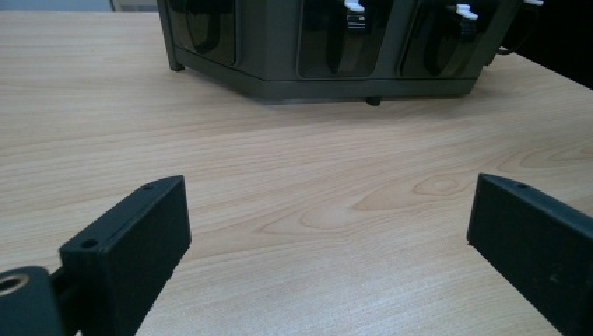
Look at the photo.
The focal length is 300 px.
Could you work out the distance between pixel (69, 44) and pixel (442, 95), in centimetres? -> 45.5cm.
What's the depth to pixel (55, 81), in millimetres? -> 294mm.
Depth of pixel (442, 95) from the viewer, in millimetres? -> 368mm.
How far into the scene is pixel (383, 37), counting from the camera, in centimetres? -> 27.2cm.
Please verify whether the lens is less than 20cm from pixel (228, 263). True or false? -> True.
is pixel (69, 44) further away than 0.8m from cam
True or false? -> False.
